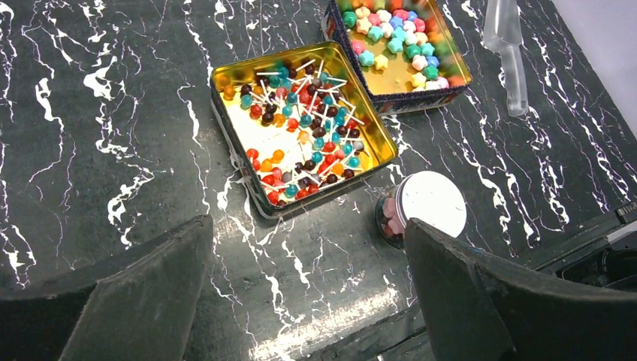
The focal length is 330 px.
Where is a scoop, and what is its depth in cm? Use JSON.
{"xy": [502, 31], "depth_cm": 54.0}
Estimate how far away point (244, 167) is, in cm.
35.0
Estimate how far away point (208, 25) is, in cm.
42.6
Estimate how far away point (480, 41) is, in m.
0.57
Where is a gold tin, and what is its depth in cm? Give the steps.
Position in the image: (235, 74)
Endpoints: (232, 153), (364, 90)
Span in pixels = sqrt((364 - 232)^2 + (153 - 90)^2) = 146 px
Actual span: about 17.8 cm
Distance from the camera = focal length * actual span / span in pixels = 330 * 17.8 / 146 = 40.2 cm
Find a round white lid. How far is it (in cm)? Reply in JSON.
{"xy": [432, 199], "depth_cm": 35.9}
